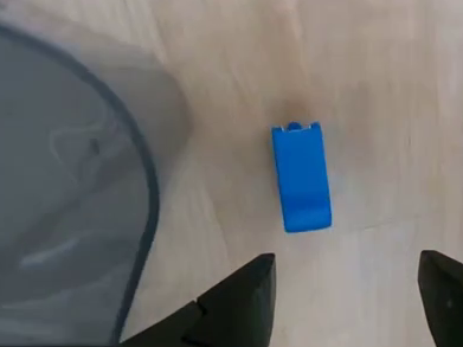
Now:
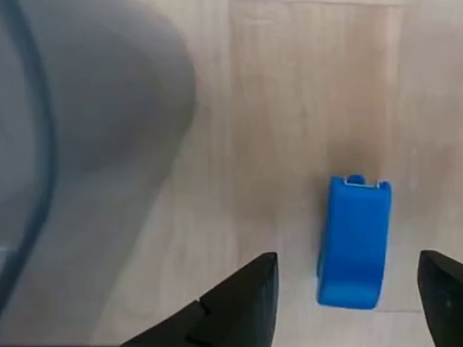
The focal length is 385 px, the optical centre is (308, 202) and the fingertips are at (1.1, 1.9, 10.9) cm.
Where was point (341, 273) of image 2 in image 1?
[297, 205]
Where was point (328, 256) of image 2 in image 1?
[283, 194]
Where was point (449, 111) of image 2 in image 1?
[354, 51]
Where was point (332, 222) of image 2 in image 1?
[279, 166]
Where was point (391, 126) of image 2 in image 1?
[308, 74]
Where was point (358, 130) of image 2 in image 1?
[282, 85]
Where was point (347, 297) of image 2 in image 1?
[307, 222]
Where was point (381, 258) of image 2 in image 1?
[326, 185]
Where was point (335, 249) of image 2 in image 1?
[288, 187]
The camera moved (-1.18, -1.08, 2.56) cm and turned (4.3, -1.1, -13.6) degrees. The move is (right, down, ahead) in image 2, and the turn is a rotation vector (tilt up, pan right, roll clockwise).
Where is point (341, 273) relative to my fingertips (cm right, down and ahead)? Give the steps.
In image 1: (297, 205)
Lens distortion: small
With the camera's turn undone = (297, 205) rotated by (-4.3, 1.1, 13.6) degrees = (300, 232)
Disparity in x = 300 - 341 = -41 px
Pixels from centre = 300 - 308 = -8 px
Depth = (focal length × move right - pixels from centre × move ahead) / disparity = (385 × (-1.18) - (-8) × 2.56) / (-41) = (-454.3 - (-20.48)) / (-41) = -433.82 / (-41) = 10.6 cm
Right of the camera = (x - centre x) × depth / focal length = (341 - 308) × 10.6 / 385 = 0.9 cm
Down from the camera = (y - centre y) × depth / focal length = (273 - 202) × 10.6 / 385 = 2.0 cm
Offset = (right, down, depth) - fingertips = (0.9, 2.0, 10.6) - (1.1, 1.9, 10.9) = (-0.2, 0.1, -0.3) cm
Would the fingertips close on that exact spot? yes
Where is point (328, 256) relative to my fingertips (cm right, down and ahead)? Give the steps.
In image 1: (283, 194)
Lens distortion: small
With the camera's turn undone = (283, 194) rotated by (-4.3, 1.1, 13.6) degrees = (289, 218)
Disparity in x = 289 - 328 = -39 px
Pixels from centre = 289 - 308 = -19 px
Depth = (focal length × move right - pixels from centre × move ahead) / disparity = (385 × (-1.18) - (-19) × 2.56) / (-39) = (-454.3 - (-48.64)) / (-39) = -405.66 / (-39) = 10.4 cm
Right of the camera = (x - centre x) × depth / focal length = (328 - 308) × 10.4 / 385 = 0.5 cm
Down from the camera = (y - centre y) × depth / focal length = (256 - 202) × 10.4 / 385 = 1.5 cm
Offset = (right, down, depth) - fingertips = (0.5, 1.5, 10.4) - (1.1, 1.9, 10.9) = (-0.6, -0.4, -0.5) cm
Would the fingertips close on that exact spot? yes
